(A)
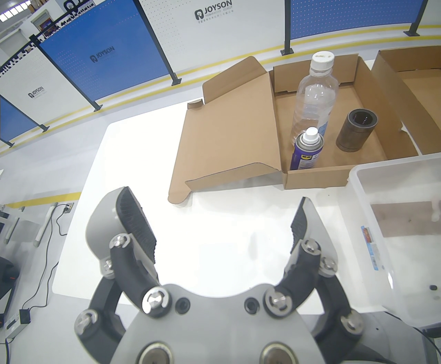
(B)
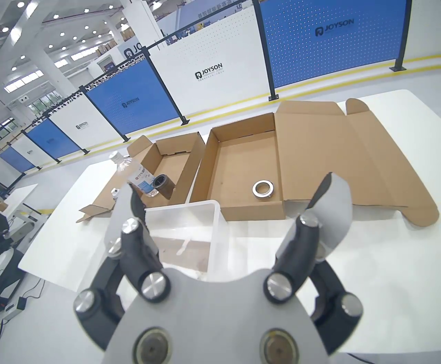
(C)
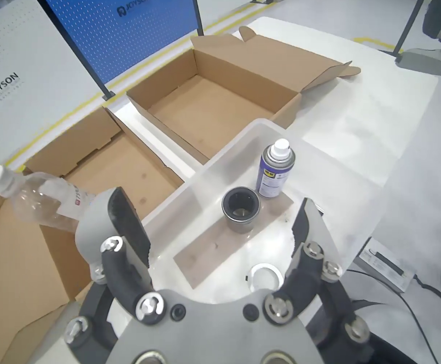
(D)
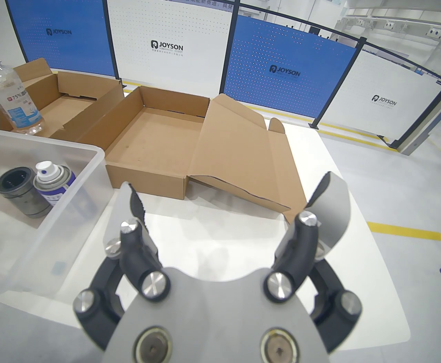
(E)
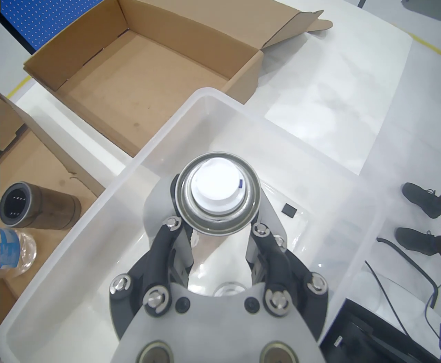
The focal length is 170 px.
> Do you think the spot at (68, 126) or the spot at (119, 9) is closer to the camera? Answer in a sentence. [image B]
Of the two, the spot at (68, 126) and the spot at (119, 9), the one nearest the camera is the spot at (119, 9).
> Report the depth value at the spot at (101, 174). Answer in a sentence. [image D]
The z-distance from the camera to the spot at (101, 174) is 24.0cm.
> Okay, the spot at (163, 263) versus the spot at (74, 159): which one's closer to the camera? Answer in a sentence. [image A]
Checking the spot at (163, 263) against the spot at (74, 159), the one with less depth is the spot at (163, 263).
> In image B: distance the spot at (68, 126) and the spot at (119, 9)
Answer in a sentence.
Measured point to point, the spot at (68, 126) and the spot at (119, 9) are 260.9cm apart.
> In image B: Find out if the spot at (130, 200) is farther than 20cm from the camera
Nope
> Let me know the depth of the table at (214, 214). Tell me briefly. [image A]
Measured from the camera, the table at (214, 214) is 36.1cm away.
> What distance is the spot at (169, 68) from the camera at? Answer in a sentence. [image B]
Seen from the camera, the spot at (169, 68) lies at a depth of 223.1cm.
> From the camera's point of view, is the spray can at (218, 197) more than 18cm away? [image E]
Nope
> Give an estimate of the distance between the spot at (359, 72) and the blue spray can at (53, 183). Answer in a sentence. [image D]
The distance separating the spot at (359, 72) and the blue spray can at (53, 183) is roughly 279.2cm.
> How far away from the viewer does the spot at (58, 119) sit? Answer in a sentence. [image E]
The estimated depth of the spot at (58, 119) from the camera is 27.5cm.
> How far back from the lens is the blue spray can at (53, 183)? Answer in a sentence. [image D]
The z-distance from the camera to the blue spray can at (53, 183) is 18.8cm.
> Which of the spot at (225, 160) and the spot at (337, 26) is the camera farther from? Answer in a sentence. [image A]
For the spot at (225, 160) versus the spot at (337, 26), the deeper object is the spot at (337, 26).
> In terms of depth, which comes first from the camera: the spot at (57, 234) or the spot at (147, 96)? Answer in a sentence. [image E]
Of the spot at (57, 234) and the spot at (147, 96), the lower depth value goes to the spot at (57, 234).
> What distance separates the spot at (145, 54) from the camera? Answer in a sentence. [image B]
The range from the camera to the spot at (145, 54) is 214.7cm.
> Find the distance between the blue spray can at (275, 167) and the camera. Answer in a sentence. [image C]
The distance between the lens and the blue spray can at (275, 167) is 22.4cm.
